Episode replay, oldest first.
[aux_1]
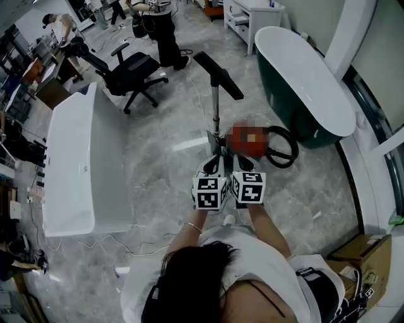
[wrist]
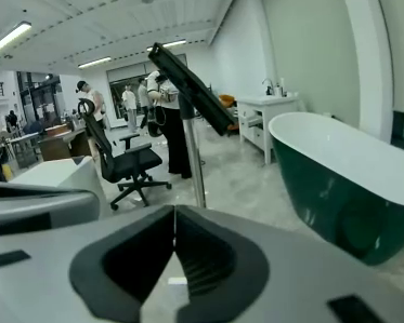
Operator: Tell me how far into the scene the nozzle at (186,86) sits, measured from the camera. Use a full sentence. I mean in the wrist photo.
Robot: The nozzle at (186,86) appears at a camera distance of 0.34 m.
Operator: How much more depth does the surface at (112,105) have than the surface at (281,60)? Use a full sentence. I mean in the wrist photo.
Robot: The front-to-back separation from the surface at (281,60) back to the surface at (112,105) is 2.12 m.
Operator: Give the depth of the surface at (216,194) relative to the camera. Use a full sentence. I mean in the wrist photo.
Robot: The distance between the camera and the surface at (216,194) comes out to 1.67 m.
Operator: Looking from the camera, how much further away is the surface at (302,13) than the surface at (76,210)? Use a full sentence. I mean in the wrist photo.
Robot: Along the optical axis, the surface at (302,13) is offset behind the surface at (76,210) by 1.19 m.
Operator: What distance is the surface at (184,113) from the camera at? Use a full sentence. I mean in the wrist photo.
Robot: The depth at the surface at (184,113) is 0.39 m.
